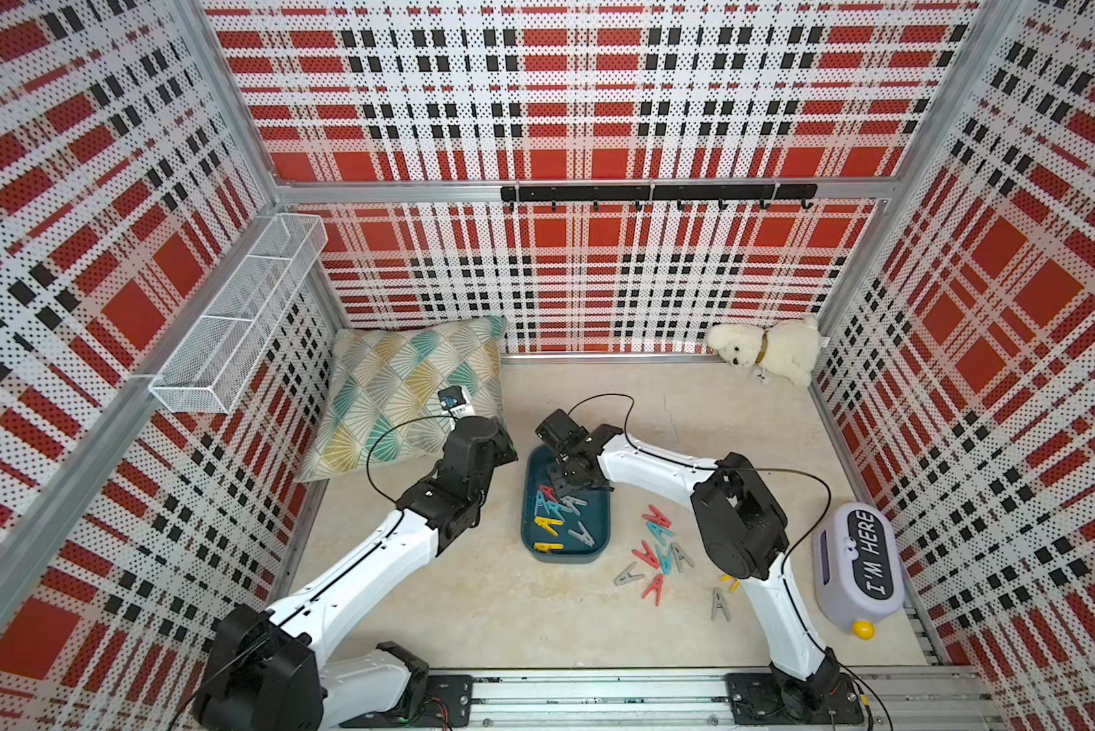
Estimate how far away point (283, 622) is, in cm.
42.7
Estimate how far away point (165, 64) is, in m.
0.690
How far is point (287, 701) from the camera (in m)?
0.392
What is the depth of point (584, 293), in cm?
115.5
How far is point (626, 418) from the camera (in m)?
0.748
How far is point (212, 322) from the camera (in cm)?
72.4
